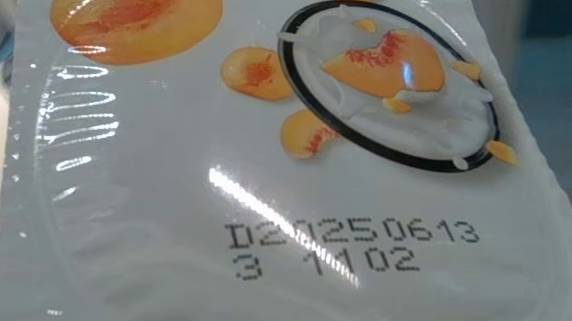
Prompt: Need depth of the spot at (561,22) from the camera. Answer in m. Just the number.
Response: 0.489

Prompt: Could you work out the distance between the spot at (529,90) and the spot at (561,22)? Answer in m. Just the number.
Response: 0.070

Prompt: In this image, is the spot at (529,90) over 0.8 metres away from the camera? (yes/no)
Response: No

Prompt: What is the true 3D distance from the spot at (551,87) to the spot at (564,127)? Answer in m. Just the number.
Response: 0.036

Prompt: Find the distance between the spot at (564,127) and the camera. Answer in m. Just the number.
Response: 0.435

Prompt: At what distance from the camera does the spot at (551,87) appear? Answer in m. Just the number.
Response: 0.456

